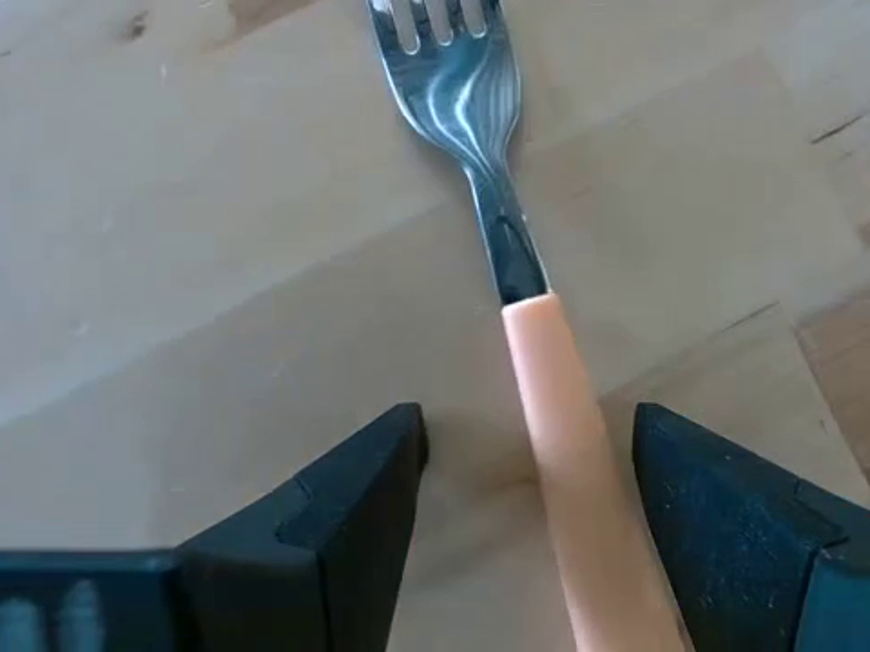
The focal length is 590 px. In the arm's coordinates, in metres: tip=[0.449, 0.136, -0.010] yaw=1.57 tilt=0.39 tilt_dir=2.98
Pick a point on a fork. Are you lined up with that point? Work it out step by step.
Fork: pixel (513, 290)
Where the gripper would land: (532, 433)
Gap right in the picture ≈ -0.004 m
Gap up in the picture ≈ 0.026 m
Picture right, in the arm's axes = (cos(yaw), sin(yaw)) = (cos(1.57), sin(1.57)) = (0.001, 1.000)
Picture up, in the arm's axes = (-sin(yaw), cos(yaw)) = (-1.000, 0.001)
Move = gap right · picture right + gap up · picture up = -0.004 · (0.001, 1.000) + 0.026 · (-1.000, 0.001) = (-0.026, -0.004) m
New position = tip + move = (0.449, 0.136) + (-0.026, -0.004) = (0.423, 0.132) m
Distance to move = √((-0.026)² + (-0.004)²) = 0.026 m
Lined up (within 0.02 m)? 0.026 ≥ 0.02, so no
